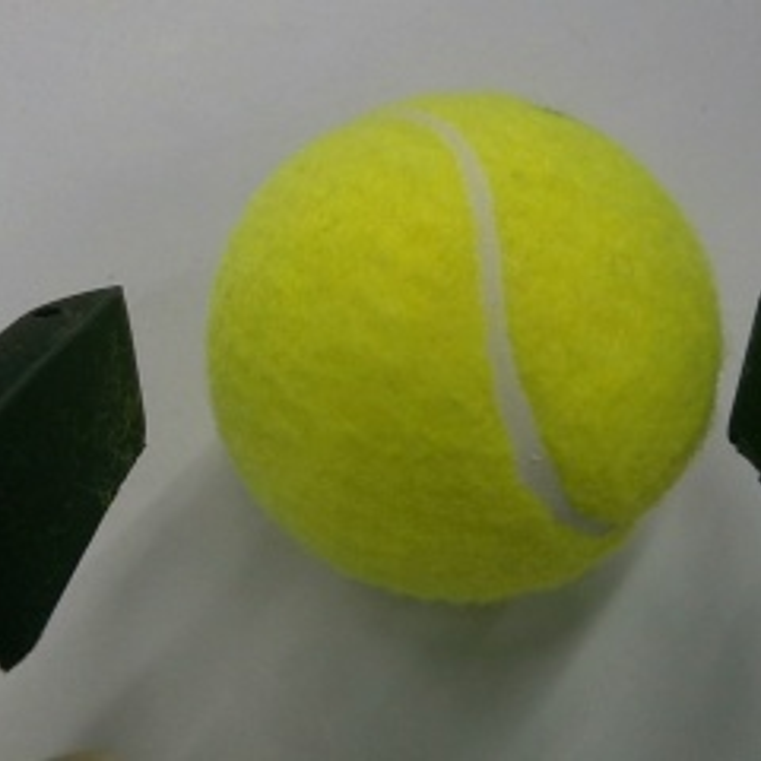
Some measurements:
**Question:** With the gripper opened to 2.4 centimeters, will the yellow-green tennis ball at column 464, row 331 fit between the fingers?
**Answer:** No.

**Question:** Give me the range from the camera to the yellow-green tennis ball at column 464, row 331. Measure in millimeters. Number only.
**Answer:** 64

